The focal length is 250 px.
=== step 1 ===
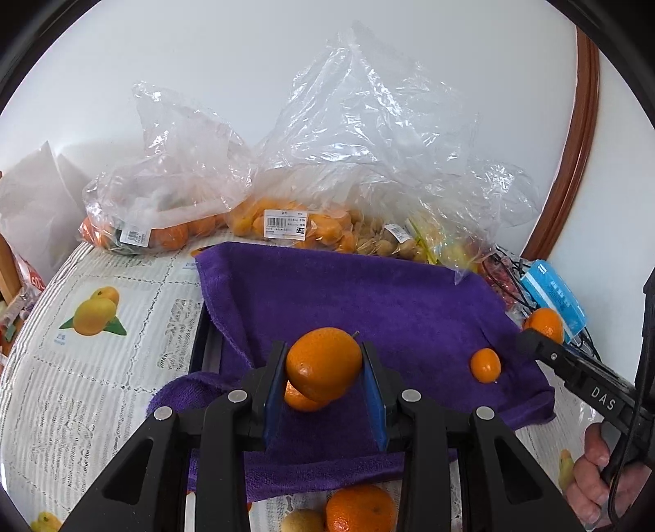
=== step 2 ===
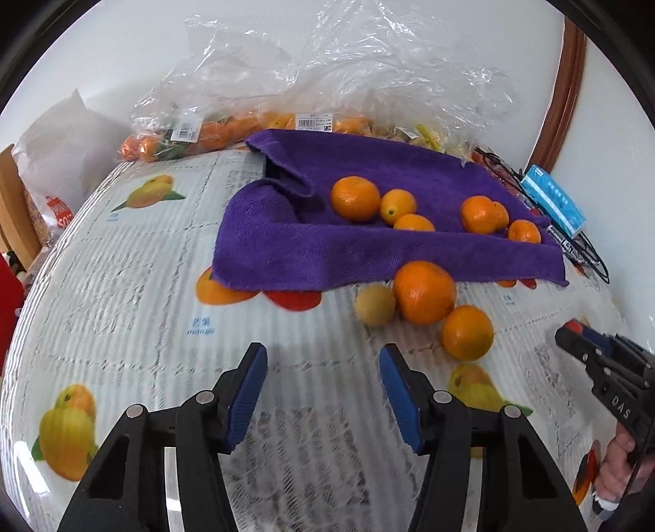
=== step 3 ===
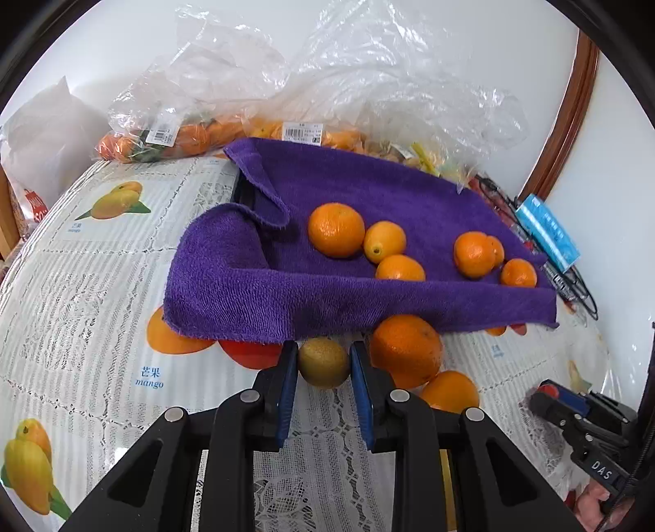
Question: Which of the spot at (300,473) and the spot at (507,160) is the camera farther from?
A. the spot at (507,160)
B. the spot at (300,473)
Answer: A.

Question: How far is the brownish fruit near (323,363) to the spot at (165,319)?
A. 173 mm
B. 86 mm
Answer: B.

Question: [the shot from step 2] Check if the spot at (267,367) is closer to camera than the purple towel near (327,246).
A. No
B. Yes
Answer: B.

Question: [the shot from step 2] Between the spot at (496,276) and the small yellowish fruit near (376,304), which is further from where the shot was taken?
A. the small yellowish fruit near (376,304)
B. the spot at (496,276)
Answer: B.

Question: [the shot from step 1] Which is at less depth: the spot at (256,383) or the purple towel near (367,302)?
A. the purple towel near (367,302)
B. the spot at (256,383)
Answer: B.

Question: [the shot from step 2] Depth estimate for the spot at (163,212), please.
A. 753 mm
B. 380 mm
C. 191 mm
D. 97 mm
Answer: C.

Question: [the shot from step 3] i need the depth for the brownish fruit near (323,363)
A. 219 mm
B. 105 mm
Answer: B.

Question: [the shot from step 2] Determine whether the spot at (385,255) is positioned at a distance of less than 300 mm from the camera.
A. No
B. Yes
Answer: B.

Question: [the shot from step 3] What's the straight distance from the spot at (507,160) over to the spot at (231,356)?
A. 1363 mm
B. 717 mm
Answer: B.

